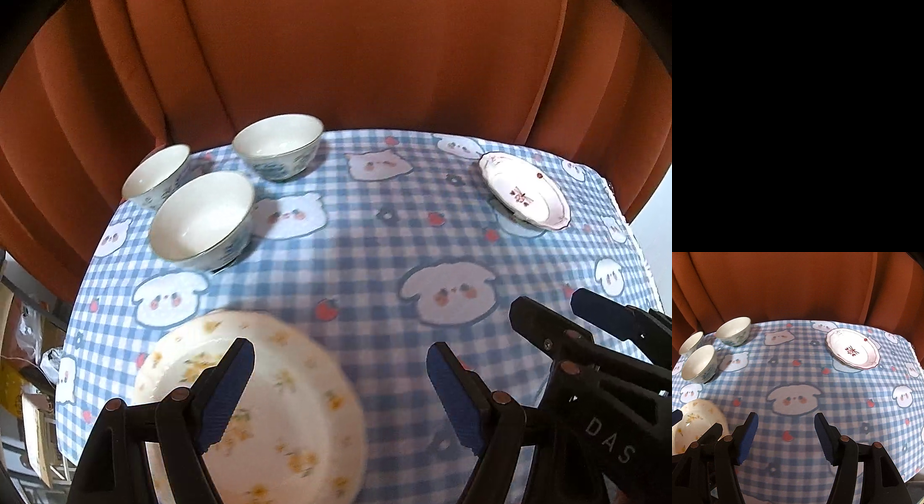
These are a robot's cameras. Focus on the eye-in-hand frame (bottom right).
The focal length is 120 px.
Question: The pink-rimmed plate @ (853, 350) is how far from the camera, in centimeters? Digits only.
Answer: 34

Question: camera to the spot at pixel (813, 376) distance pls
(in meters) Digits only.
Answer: 0.29

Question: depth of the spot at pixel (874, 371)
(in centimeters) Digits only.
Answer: 31

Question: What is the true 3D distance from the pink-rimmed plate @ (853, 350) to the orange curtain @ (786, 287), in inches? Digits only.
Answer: 12

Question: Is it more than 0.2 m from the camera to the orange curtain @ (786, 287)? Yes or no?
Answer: Yes.

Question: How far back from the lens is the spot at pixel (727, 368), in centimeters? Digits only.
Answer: 31

